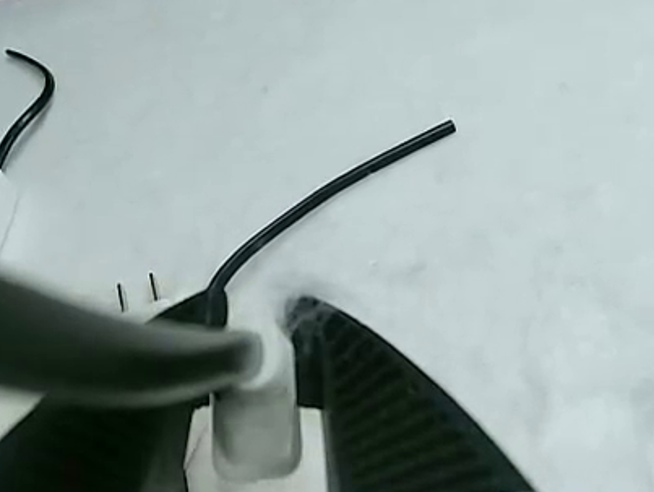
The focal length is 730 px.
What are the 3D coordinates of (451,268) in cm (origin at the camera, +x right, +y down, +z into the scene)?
(4.2, 0.7, 25.5)

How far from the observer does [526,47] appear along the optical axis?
312 mm

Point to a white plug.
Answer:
(250, 416)

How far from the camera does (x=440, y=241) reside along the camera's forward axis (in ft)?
0.864

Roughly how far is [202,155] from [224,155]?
11mm

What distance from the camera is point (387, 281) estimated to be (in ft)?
0.847

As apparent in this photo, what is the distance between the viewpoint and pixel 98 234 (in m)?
0.307

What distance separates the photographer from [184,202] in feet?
1.007

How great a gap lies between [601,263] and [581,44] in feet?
0.355

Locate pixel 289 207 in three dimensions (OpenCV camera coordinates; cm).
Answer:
(-1.5, -1.5, 29.0)

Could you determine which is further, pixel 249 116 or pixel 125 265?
pixel 249 116

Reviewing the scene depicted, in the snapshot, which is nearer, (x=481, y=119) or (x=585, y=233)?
(x=585, y=233)

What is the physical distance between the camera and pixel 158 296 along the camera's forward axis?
0.913ft

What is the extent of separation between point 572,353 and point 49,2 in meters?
0.377

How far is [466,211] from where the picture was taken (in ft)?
0.880

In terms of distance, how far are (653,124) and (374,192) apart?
0.101 m

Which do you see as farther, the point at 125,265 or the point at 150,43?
the point at 150,43

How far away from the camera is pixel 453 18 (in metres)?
0.336
